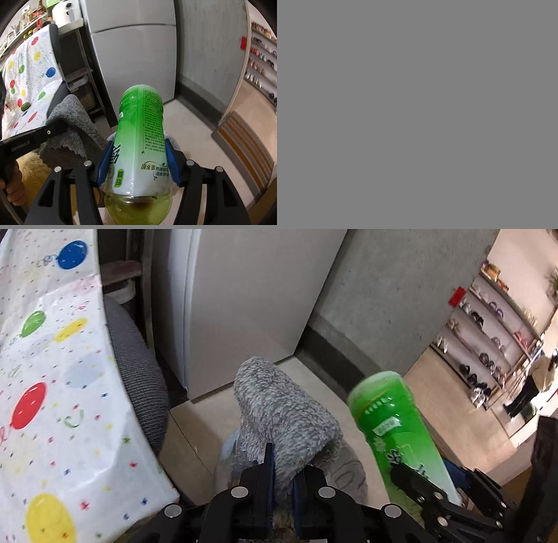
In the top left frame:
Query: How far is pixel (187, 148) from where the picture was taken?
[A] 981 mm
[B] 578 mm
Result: [B]
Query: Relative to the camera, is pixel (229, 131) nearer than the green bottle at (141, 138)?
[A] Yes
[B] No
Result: [B]
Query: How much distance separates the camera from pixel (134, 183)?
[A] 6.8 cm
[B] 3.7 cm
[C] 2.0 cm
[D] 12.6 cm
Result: [A]
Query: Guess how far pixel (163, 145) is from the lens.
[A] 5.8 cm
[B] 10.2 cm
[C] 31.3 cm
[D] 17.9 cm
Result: [B]
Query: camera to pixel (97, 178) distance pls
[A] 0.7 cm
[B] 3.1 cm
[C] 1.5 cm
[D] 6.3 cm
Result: [D]
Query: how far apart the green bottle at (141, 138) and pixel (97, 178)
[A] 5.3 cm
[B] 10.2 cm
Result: [A]
